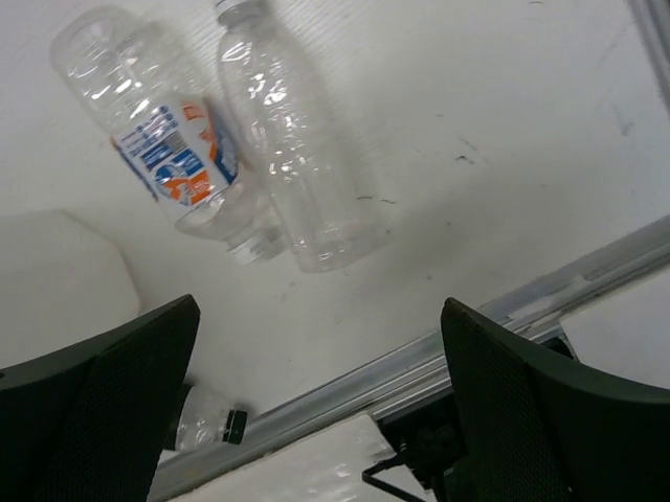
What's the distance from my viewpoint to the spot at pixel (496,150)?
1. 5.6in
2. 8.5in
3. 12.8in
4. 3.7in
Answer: 3
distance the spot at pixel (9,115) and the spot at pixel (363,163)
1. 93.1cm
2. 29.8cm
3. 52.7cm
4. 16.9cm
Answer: 2
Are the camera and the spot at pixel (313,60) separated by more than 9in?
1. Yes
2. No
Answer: 1
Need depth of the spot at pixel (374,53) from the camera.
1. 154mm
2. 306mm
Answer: 2
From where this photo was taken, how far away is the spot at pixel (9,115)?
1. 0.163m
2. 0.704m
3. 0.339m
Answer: 3
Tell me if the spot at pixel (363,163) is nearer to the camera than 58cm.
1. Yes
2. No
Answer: 1
